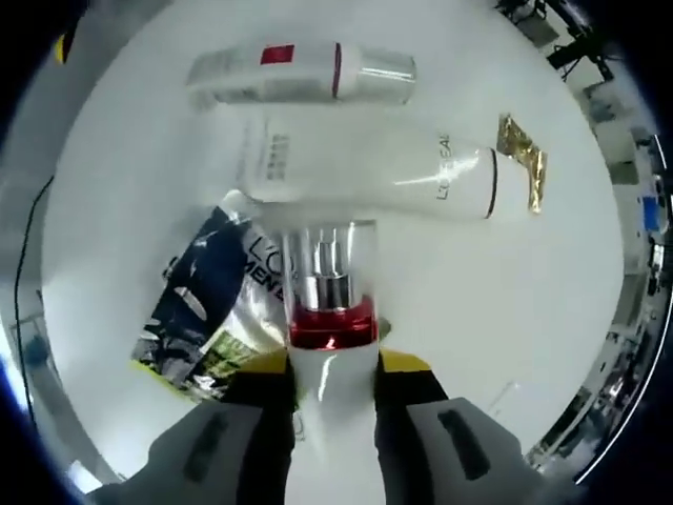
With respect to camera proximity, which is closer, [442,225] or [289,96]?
[289,96]

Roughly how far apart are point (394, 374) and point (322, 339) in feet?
0.113

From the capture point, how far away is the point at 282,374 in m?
0.081

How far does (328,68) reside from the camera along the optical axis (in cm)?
8.0

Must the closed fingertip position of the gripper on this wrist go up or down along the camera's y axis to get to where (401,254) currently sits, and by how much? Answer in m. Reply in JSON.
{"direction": "up", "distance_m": 0.055}

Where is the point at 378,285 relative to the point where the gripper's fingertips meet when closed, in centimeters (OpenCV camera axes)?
(1.4, -3.7, -0.5)

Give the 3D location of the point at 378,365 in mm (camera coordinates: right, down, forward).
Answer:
(20, 51, 90)

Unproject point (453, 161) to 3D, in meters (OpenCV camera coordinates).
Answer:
(0.057, -0.044, 0.089)

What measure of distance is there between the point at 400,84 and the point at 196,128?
122 mm

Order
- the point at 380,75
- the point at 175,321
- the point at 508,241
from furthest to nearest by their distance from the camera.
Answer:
1. the point at 508,241
2. the point at 175,321
3. the point at 380,75

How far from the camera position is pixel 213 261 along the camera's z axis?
107mm

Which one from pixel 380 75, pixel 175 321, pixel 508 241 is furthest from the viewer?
pixel 508 241

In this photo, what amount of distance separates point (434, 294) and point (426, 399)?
0.075 m

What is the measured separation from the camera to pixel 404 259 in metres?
0.123

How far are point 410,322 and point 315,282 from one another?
74 mm

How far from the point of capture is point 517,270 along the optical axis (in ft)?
0.432

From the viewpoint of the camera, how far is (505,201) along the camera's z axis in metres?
0.093

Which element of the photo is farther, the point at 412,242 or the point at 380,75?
the point at 412,242

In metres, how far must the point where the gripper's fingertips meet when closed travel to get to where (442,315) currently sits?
0.062

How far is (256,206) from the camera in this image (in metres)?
0.113

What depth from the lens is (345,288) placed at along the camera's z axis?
91 mm

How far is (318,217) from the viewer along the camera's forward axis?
11.6cm

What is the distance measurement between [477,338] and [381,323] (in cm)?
8.6

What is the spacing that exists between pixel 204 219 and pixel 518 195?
7.24 inches

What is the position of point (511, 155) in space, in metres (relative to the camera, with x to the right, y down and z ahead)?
(0.138, -0.076, 0.119)

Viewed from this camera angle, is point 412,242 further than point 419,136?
Yes

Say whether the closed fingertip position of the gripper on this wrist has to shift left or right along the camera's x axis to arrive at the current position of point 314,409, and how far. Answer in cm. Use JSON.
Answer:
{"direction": "left", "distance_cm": 1.9}
